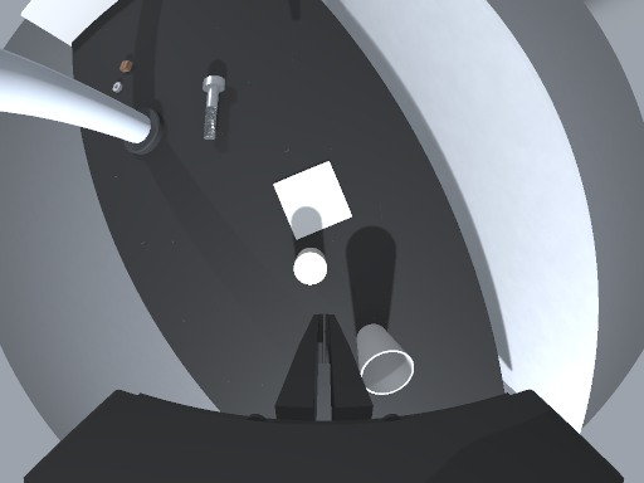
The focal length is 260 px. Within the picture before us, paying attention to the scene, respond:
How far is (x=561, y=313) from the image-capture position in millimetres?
453

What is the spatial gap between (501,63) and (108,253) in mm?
1936

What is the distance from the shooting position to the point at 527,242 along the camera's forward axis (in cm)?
51.8

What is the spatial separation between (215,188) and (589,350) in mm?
903

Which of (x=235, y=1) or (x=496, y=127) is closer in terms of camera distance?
(x=235, y=1)

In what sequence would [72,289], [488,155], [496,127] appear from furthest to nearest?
[72,289], [488,155], [496,127]

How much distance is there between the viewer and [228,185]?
0.400 m

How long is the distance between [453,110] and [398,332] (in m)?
0.555

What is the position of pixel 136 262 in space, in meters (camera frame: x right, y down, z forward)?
(-0.353, 0.039, 0.410)

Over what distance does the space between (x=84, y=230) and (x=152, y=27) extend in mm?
1525

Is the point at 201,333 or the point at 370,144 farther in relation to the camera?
the point at 201,333

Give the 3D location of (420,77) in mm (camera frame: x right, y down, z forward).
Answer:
(276, -460, 597)

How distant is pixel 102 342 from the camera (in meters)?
1.308

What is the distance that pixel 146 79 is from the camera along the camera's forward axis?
0.370 metres

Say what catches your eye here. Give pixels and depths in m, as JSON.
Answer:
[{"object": "cup", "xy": [384, 366], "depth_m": 0.382}, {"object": "tile", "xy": [312, 200], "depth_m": 0.404}, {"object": "cylinder", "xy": [310, 266], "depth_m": 0.367}, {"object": "bolt", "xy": [213, 89], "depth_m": 0.354}]

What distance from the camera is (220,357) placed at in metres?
0.433

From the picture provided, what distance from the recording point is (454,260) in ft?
1.388

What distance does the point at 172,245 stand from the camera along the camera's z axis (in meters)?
0.409
